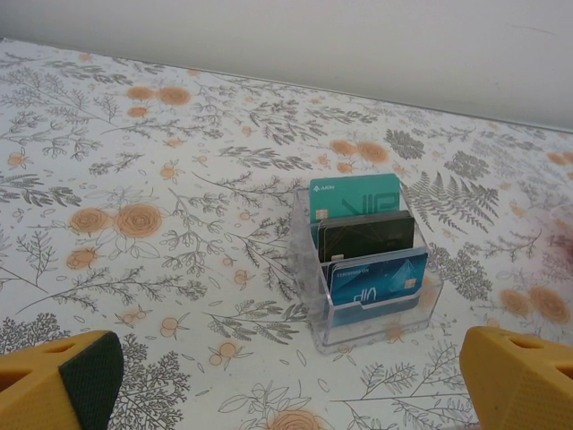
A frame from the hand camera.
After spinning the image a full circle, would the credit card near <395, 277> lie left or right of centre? right
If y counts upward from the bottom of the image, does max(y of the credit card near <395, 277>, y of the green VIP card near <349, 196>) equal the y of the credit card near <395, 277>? no
